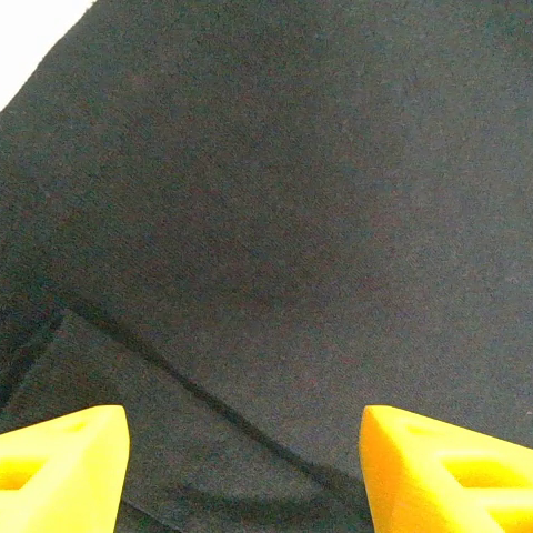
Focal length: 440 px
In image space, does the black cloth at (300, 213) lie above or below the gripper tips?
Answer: The black cloth at (300, 213) appears above the gripper tips in the shot.
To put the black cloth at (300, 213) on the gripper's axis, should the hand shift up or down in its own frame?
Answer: Move up.
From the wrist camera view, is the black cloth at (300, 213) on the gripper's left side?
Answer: No.
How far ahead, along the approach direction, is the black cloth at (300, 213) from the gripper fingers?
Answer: It's 0.042 metres.
